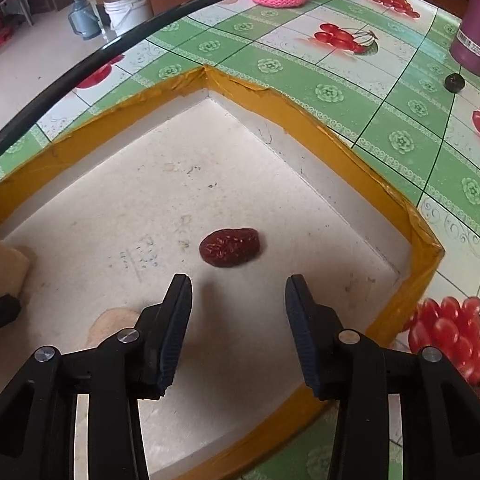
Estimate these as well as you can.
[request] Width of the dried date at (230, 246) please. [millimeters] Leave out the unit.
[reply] 20
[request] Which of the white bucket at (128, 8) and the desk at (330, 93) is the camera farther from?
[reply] white bucket
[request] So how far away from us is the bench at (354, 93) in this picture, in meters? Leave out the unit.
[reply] 0.204
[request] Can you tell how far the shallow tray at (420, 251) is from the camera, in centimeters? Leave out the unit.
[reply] 10.6
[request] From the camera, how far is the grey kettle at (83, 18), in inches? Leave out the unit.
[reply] 62.4
